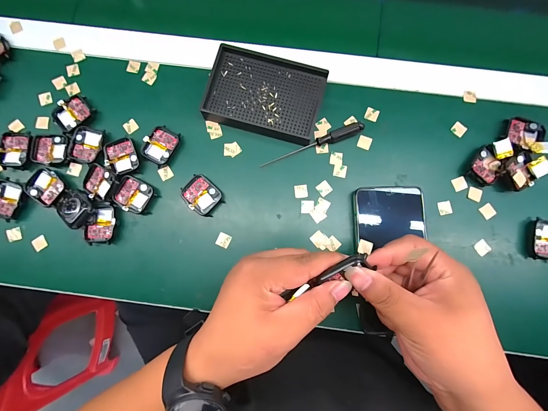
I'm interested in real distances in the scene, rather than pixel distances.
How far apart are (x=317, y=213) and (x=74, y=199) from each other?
28.7cm

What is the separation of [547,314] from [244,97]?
0.430m

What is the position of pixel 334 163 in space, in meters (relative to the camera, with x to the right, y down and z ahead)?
(0.074, -0.051, 0.316)

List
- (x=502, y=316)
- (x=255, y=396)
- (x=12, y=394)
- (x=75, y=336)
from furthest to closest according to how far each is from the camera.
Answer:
(x=75, y=336) > (x=12, y=394) > (x=502, y=316) > (x=255, y=396)

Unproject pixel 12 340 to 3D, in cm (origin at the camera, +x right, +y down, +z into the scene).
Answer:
(-52.4, 27.0, 51.3)

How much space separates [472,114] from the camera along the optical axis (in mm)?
321

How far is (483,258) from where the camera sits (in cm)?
30.1

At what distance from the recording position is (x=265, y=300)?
7.46 inches

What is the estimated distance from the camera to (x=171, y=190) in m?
0.314

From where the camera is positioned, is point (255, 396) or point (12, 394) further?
point (12, 394)

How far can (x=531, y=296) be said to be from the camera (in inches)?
11.58

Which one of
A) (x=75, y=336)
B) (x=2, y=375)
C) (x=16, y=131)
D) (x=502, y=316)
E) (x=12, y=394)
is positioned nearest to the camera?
(x=502, y=316)

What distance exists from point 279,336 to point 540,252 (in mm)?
318

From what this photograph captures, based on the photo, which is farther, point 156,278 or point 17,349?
point 17,349

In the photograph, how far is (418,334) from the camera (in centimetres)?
18.4

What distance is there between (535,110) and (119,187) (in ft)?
1.698

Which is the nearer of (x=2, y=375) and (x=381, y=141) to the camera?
(x=381, y=141)

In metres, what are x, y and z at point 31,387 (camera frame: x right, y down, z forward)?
(-0.616, 0.462, 0.653)

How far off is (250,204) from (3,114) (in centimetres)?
34.5

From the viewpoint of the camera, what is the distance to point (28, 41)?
34.0 cm

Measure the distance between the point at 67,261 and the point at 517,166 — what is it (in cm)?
54.3

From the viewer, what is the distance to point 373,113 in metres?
0.323

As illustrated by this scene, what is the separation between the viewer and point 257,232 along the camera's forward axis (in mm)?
310
